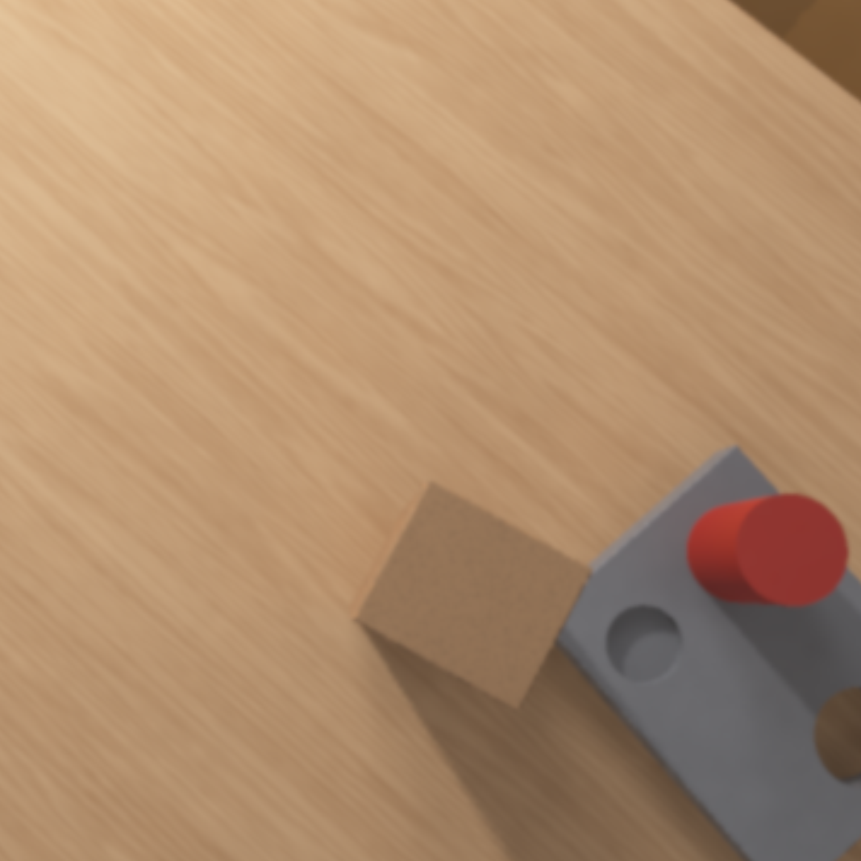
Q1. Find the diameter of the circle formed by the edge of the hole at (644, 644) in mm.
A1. 34

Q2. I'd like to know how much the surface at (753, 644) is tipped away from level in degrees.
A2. 0

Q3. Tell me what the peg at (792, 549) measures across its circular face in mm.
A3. 43

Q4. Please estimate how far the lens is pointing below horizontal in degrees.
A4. 81

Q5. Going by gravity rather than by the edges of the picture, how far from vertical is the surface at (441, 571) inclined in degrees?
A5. 90

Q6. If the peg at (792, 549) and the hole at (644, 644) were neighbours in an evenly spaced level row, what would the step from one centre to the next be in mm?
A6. 57

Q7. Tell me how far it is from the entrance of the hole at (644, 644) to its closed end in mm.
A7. 7

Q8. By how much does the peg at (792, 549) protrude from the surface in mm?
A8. 59

